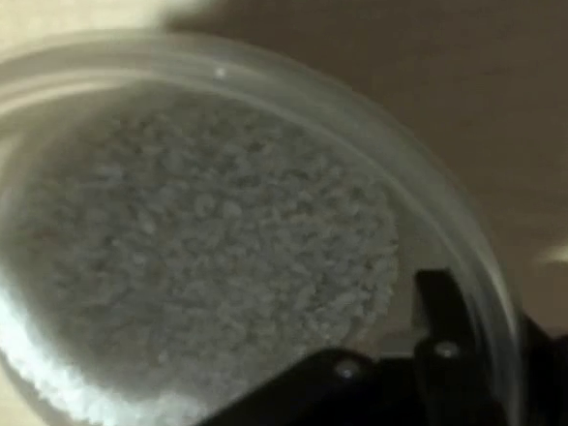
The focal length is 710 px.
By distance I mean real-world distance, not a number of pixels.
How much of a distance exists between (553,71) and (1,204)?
0.154m

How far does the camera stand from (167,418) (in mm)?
212

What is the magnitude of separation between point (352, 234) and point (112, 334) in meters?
0.074

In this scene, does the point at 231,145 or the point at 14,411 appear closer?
the point at 231,145

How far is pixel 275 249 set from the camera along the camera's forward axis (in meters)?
0.192

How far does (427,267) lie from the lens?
0.620 ft

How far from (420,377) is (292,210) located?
79 mm

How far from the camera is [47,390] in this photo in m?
0.210

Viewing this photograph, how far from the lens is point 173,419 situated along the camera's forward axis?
0.696 feet

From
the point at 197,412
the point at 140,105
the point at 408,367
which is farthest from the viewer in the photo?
the point at 197,412

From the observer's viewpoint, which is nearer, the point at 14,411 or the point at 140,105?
the point at 140,105

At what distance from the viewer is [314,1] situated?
18.9cm

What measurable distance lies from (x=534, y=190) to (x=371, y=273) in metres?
0.055

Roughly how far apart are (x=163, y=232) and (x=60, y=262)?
3.0 cm

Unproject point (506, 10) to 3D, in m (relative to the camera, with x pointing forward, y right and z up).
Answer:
(0.187, 0.059, 0.054)

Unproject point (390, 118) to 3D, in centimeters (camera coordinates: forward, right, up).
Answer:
(19.1, 2.9, 2.5)

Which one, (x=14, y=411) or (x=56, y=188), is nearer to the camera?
(x=56, y=188)

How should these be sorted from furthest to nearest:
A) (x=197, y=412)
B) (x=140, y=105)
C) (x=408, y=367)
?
(x=197, y=412) → (x=140, y=105) → (x=408, y=367)

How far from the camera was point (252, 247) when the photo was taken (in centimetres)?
19.3

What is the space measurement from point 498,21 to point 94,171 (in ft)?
0.374

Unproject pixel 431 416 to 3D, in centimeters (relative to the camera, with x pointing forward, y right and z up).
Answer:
(10.2, 2.2, -3.0)

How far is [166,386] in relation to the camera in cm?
20.9

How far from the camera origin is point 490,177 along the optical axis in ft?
0.662
